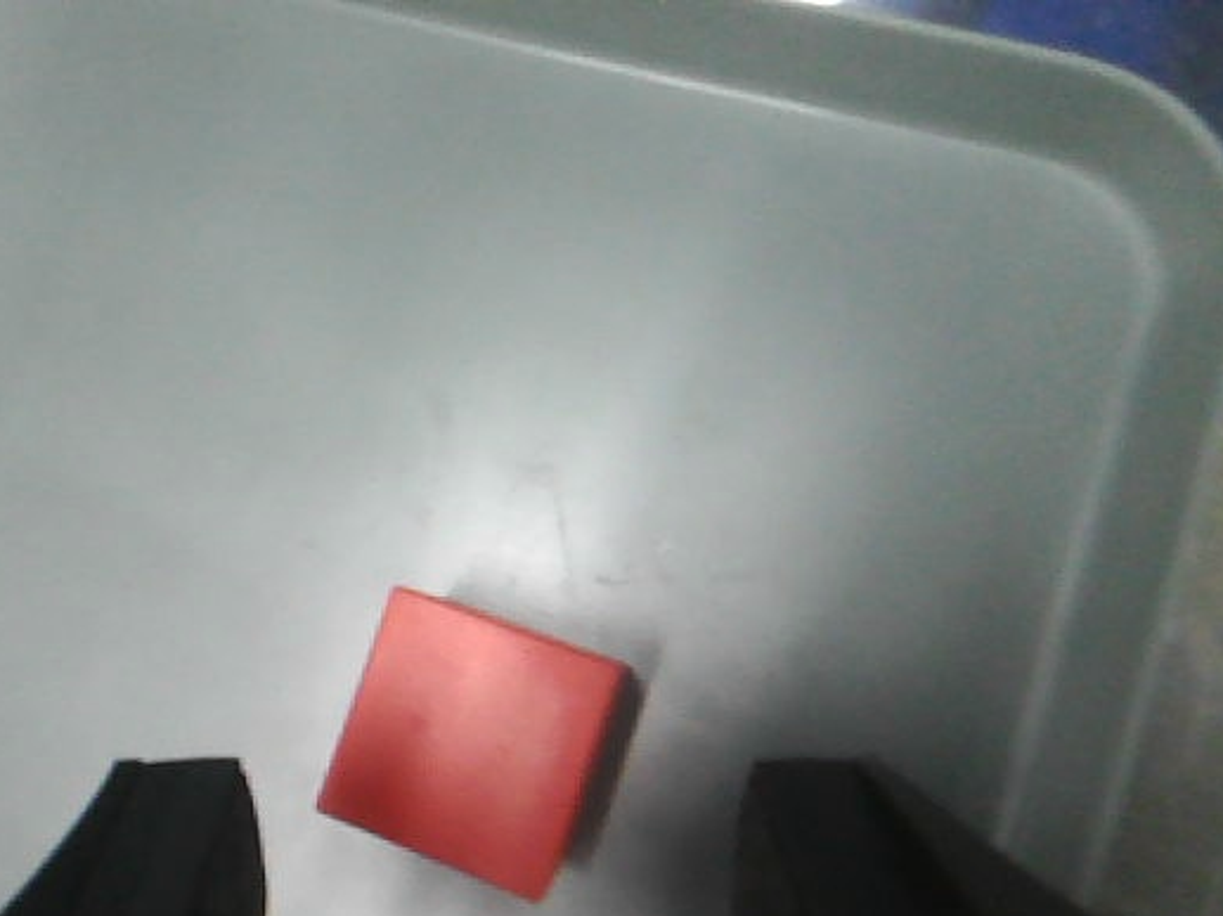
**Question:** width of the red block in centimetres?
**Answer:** Approx. 3.5 centimeters

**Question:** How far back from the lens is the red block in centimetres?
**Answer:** Approx. 16.5 centimeters

